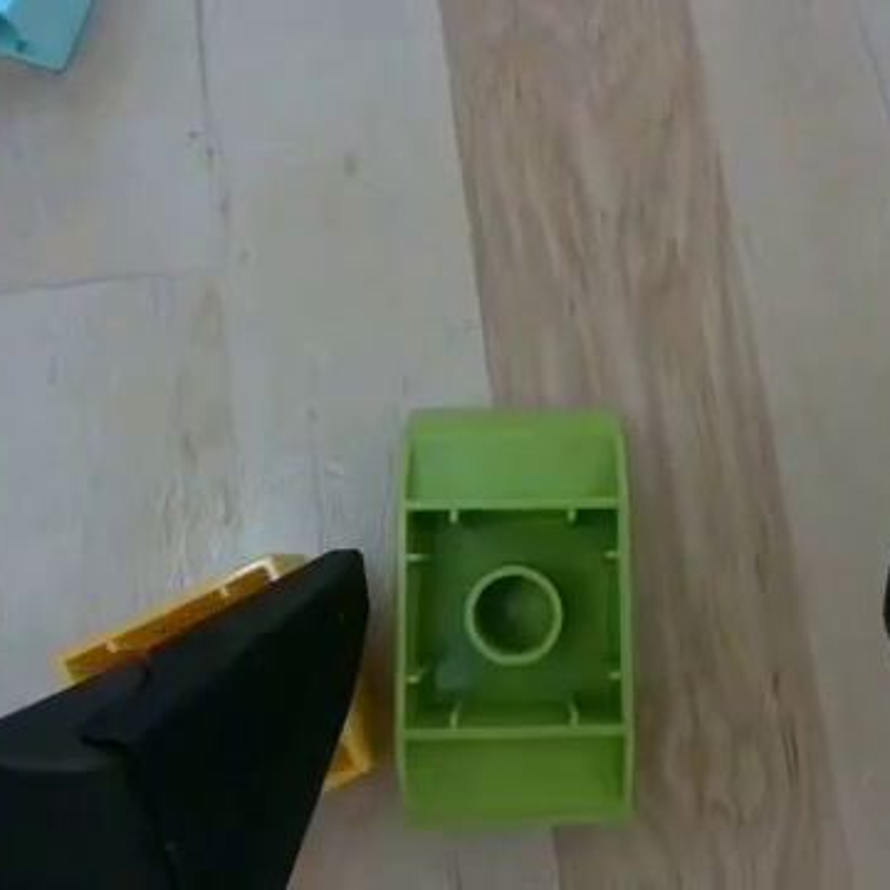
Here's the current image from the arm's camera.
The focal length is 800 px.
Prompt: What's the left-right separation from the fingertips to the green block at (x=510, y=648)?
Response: Left by 18 millimetres

